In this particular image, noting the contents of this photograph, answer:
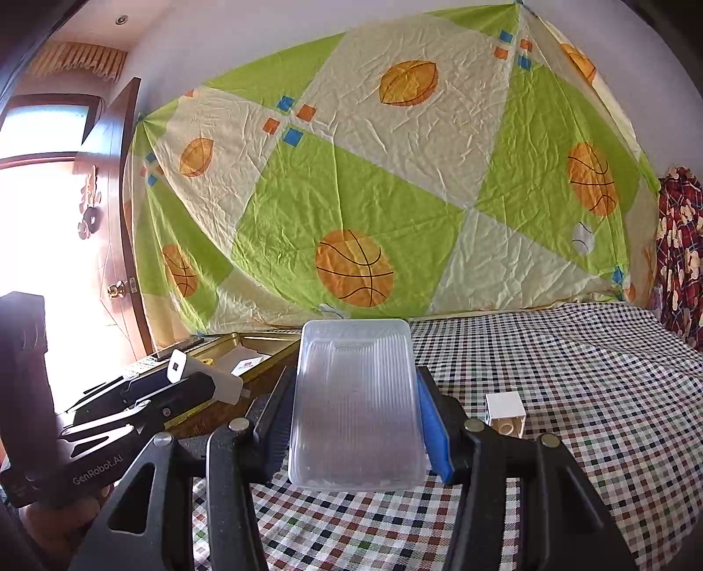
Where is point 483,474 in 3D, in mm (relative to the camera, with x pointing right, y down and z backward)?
(32, 43, -52)

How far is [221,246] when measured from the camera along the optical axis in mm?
611

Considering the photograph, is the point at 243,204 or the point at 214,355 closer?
the point at 214,355

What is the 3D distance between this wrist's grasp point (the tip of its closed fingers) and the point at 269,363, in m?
0.236

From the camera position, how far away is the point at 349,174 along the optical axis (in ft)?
1.599

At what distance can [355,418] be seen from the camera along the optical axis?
3.89 inches

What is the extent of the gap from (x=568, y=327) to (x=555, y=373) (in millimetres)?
151

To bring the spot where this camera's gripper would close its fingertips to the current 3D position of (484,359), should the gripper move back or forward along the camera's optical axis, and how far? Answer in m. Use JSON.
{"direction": "forward", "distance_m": 0.202}

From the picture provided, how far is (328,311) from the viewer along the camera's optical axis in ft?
1.910

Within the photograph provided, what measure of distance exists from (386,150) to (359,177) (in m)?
0.076

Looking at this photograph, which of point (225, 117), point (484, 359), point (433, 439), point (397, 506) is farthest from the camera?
point (225, 117)

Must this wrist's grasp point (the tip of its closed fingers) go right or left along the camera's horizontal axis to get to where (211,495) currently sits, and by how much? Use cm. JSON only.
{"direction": "left", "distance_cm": 3.4}

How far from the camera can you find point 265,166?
1.721 ft

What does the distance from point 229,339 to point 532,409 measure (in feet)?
1.671

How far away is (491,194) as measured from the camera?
1.401ft

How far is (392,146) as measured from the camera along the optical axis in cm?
45.4

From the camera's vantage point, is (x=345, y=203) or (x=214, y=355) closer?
(x=214, y=355)

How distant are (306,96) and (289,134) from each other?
0.330 feet

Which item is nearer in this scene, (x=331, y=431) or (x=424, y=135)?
(x=331, y=431)

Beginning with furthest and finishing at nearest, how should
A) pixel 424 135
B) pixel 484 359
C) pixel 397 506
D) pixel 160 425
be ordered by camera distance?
pixel 424 135, pixel 484 359, pixel 397 506, pixel 160 425

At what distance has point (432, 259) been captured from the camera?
0.486 m

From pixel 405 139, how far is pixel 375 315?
0.358 m

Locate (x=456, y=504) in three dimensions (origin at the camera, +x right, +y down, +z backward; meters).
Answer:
(0.069, 0.137, -0.135)

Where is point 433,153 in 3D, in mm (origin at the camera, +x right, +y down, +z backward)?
(147, -280, -439)

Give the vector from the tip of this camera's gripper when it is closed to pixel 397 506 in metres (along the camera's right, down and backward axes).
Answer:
(0.029, 0.105, -0.018)

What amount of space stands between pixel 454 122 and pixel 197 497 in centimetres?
65.8

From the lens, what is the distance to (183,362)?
142mm
